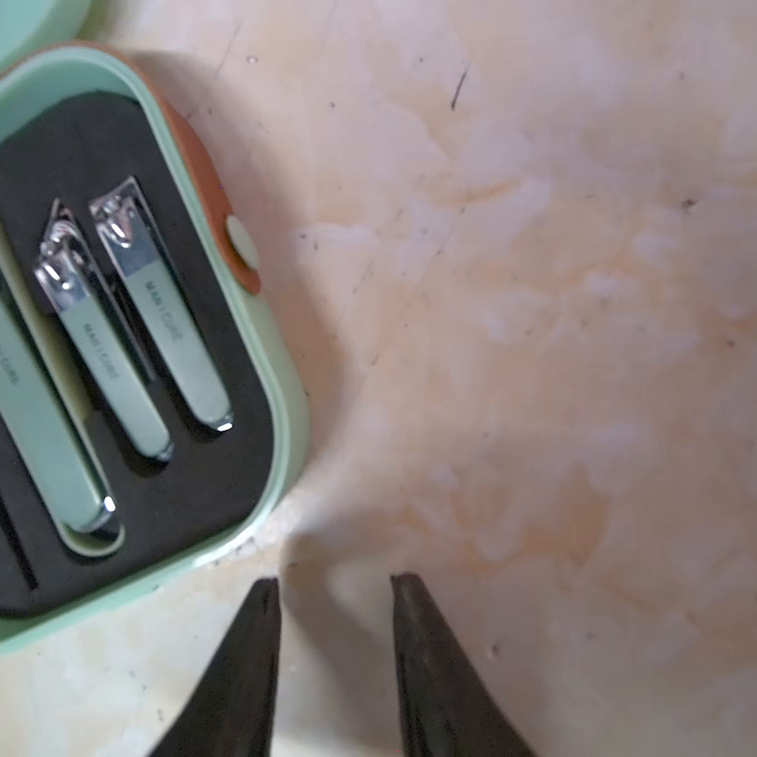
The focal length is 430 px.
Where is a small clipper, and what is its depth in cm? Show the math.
Location: (120, 211)
Opposite edges: (110, 192), (216, 429)
Apparent size = √((216 − 110)² + (429 − 192)²) = 260 px
Physical size ≈ 5.5 cm
Distance from the camera = focal length × physical size ÷ apparent size = 430 × 5.5 ÷ 260 = 9.1 cm
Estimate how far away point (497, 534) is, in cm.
9.7
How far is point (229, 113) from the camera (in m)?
0.106
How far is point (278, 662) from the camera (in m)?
0.105
